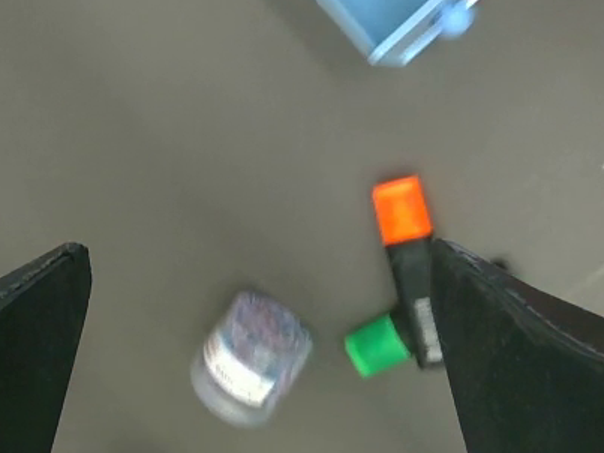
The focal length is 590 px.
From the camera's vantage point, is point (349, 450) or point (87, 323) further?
point (87, 323)

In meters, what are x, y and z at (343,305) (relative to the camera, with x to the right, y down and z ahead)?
(0.025, 0.049, 0.375)

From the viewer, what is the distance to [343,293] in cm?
37.4

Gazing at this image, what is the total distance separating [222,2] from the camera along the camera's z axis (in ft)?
1.178

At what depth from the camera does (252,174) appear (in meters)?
0.376

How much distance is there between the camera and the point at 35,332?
0.114 m

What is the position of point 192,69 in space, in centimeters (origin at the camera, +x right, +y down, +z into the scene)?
(-7.2, -10.3, 37.3)

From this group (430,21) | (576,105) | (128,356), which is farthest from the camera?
(128,356)

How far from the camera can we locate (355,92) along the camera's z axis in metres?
0.347

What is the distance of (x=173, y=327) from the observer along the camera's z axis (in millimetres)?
415

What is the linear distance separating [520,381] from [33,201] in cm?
41.0

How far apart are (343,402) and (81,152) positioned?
0.250m

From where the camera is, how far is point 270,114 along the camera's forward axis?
0.365 meters

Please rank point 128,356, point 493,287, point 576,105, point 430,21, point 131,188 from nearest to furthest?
point 493,287 → point 430,21 → point 576,105 → point 131,188 → point 128,356

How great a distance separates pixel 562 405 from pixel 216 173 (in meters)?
0.316

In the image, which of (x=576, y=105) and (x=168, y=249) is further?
(x=168, y=249)

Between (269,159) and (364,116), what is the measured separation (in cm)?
6.7

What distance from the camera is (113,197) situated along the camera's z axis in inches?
16.10

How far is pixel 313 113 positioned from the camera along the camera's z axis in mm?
357

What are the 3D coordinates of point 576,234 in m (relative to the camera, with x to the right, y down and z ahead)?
(0.148, 0.004, 0.330)

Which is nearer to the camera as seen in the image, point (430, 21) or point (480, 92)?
point (430, 21)

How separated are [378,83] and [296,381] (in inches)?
7.83

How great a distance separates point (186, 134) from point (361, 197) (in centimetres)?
12.4
